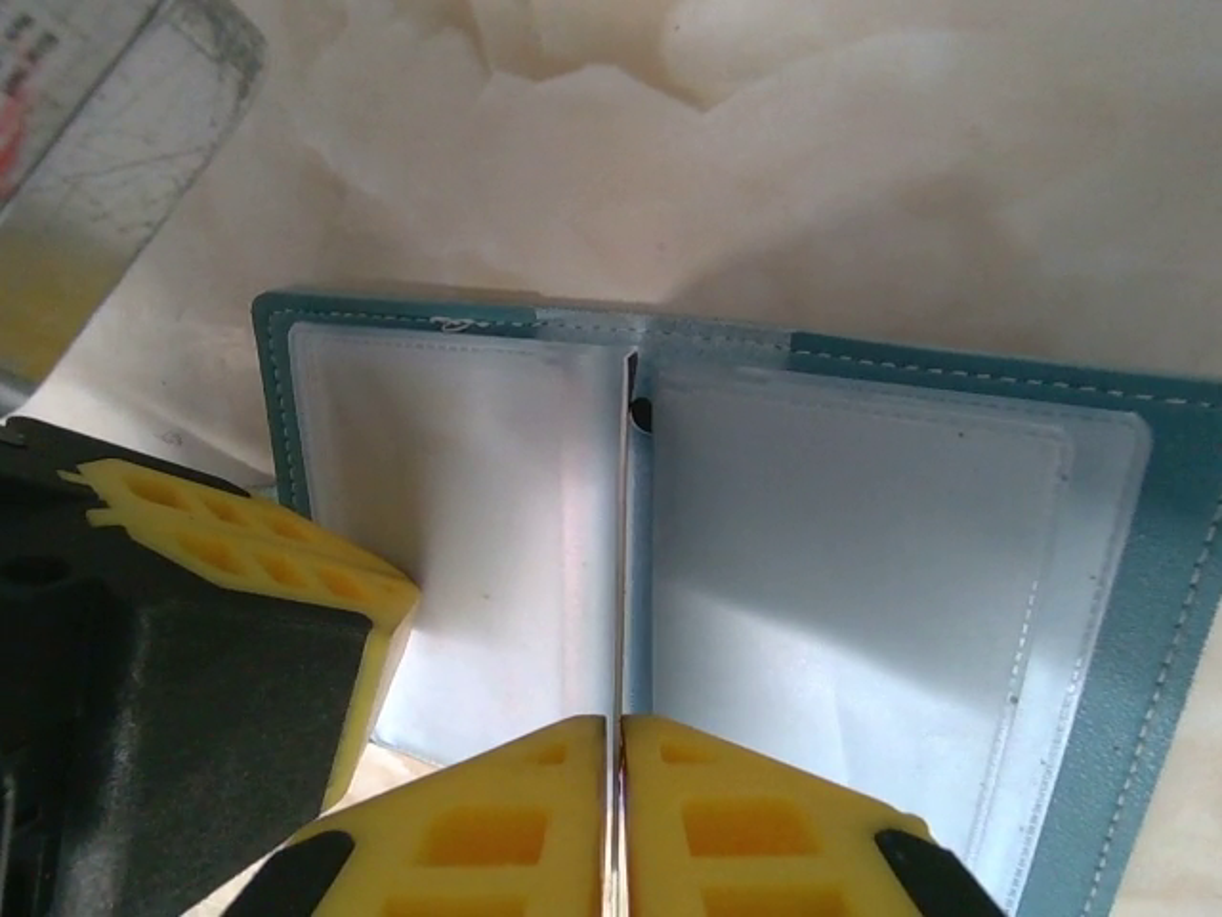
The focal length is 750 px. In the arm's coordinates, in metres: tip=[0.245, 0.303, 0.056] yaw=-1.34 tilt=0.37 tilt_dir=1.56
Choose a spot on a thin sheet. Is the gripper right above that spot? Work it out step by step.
Thin sheet: pixel (625, 554)
Spot straight below the gripper: (702, 585)
Gap right in the image ≈ -0.014 m
Gap up in the image ≈ 0.004 m
Image right, in the arm's axes = (cos(yaw), sin(yaw)) = (cos(-1.34), sin(-1.34)) = (0.229, -0.973)
Image up, in the arm's axes = (-sin(yaw), cos(yaw)) = (0.973, 0.229)
Move = gap right · image right + gap up · image up = -0.014 · (0.229, -0.973) + 0.004 · (0.973, 0.229) = (0.001, 0.015) m
Goal = tip + move = (0.245, 0.303) + (0.001, 0.015) = (0.246, 0.318) m
Distance to move = √(0.001² + 0.015²) = 0.015 m
Lined up (within 0.02 m)? 0.015 < 0.02, so yes
